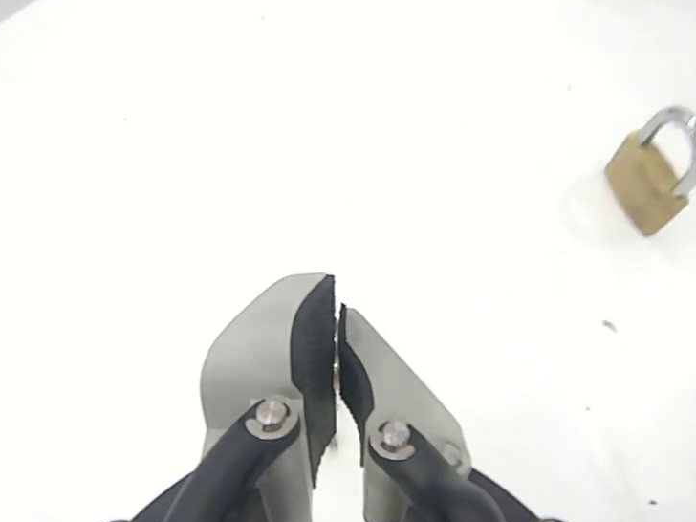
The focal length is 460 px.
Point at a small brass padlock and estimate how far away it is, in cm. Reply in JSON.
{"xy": [648, 191], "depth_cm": 21.8}
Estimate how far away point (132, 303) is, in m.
0.269
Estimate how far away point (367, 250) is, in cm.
25.8
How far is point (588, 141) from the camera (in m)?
0.258
